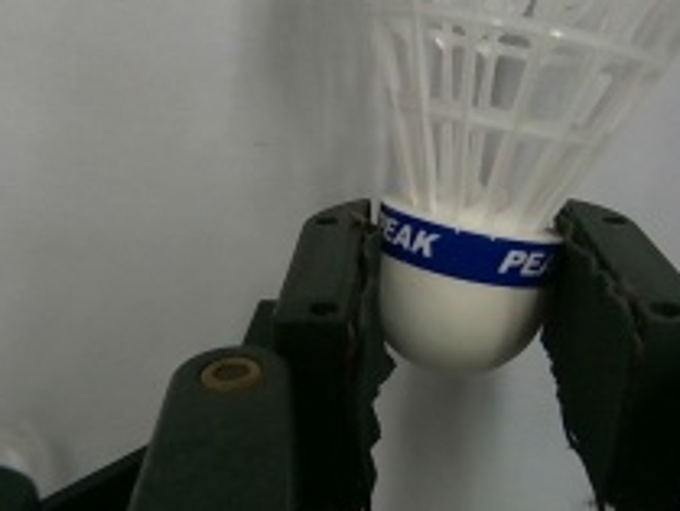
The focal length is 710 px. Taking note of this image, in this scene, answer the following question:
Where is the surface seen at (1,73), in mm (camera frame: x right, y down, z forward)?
(-62, -34, 135)

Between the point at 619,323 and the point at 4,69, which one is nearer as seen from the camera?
the point at 619,323

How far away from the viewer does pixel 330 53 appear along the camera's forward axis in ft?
0.432

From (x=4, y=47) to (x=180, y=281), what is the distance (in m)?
0.054

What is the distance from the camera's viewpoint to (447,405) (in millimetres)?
132

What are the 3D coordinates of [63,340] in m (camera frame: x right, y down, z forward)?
(-0.051, 0.016, 0.135)

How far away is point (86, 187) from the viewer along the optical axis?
135 millimetres

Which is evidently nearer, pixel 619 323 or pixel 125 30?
pixel 619 323

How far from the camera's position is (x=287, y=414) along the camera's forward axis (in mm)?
68

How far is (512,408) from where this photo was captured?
13.1 cm

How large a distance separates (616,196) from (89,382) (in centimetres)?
10.4

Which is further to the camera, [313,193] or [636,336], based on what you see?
[313,193]

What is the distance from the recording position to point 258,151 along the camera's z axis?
13.3cm

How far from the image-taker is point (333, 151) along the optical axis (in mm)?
132

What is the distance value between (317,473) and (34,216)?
0.083m

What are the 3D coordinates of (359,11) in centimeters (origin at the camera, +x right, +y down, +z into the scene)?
(0.4, -4.6, 13.1)

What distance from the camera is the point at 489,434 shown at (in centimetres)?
13.1

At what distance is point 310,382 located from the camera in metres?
0.079

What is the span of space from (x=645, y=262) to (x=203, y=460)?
5.6cm

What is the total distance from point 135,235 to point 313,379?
0.068m

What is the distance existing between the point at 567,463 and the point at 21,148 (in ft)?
0.386
